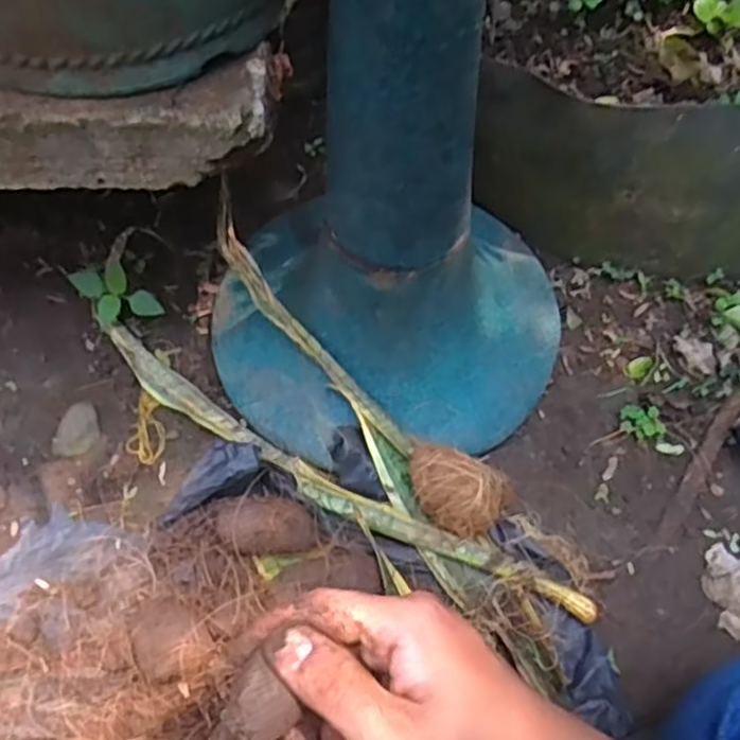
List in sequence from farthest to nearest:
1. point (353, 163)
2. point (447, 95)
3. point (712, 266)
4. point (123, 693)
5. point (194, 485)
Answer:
point (712, 266), point (194, 485), point (123, 693), point (353, 163), point (447, 95)

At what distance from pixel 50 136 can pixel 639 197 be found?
0.424m

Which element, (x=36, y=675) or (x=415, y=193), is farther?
(x=36, y=675)

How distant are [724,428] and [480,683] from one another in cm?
39.2

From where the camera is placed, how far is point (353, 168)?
0.406 meters

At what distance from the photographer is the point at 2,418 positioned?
24.02 inches

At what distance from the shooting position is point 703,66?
23.06 inches

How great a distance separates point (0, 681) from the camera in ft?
1.661

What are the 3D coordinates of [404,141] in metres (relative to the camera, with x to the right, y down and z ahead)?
(0.018, -0.117, 0.381)

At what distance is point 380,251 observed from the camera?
1.516 ft

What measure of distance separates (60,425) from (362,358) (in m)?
0.256

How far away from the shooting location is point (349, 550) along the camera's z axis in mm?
530

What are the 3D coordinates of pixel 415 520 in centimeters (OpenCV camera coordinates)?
(3.3, 11.1, 54.9)

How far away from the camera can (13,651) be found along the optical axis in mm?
518

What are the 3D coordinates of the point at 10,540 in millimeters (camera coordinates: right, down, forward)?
(-272, 129, 562)

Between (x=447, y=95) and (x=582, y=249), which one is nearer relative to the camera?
(x=447, y=95)

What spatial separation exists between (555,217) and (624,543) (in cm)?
27.2

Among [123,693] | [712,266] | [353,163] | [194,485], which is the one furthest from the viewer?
[712,266]

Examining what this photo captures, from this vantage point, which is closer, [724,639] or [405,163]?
[405,163]

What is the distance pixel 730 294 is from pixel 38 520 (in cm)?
58.5

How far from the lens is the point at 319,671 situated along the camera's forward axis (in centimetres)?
28.2

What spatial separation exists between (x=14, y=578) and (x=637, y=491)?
472 millimetres

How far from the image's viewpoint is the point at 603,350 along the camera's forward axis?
62.6cm
